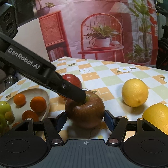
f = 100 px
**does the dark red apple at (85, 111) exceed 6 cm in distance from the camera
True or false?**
true

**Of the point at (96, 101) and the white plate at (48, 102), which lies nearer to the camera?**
the point at (96, 101)

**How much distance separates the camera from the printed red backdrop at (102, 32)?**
approx. 77.4 cm

